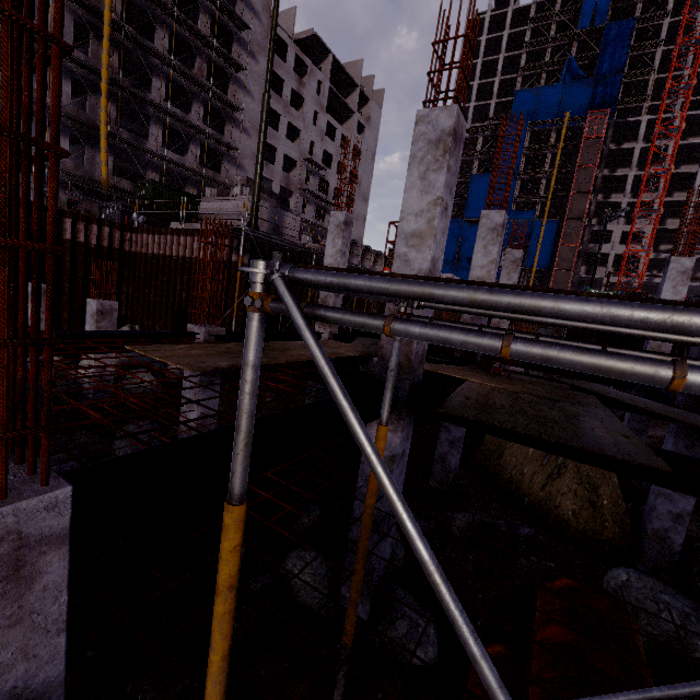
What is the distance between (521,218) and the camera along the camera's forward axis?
60375 millimetres

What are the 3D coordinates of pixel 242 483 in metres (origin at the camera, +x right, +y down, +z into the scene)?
(-0.46, 0.58, 1.51)

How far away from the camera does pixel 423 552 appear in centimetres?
103

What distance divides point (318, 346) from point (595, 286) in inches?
2894

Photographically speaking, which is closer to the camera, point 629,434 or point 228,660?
point 228,660

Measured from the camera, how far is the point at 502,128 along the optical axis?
30.6ft

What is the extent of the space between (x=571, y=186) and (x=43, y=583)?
77991 millimetres

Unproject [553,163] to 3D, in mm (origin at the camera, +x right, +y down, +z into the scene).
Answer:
(36480, -33351, 62594)

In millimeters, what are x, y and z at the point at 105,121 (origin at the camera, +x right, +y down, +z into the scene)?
(-18694, -17439, 26766)

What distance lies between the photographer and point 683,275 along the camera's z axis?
11.2m

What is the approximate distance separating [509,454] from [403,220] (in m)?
10.7

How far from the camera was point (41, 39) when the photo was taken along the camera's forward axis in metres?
1.45

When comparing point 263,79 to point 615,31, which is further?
point 615,31

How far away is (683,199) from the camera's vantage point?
51.3m

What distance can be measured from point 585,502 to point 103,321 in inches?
584

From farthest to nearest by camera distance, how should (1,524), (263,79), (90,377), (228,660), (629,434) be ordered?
(263,79) → (629,434) → (90,377) → (228,660) → (1,524)

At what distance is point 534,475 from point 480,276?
655cm

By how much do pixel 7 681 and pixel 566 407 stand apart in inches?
260

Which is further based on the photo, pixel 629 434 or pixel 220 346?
pixel 220 346

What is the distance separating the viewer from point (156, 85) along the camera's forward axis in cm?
3166

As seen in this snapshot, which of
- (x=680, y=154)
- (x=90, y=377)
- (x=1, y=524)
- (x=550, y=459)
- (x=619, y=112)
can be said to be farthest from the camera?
(x=619, y=112)

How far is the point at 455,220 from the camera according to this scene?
66.1 meters

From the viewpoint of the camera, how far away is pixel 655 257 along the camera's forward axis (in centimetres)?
5300
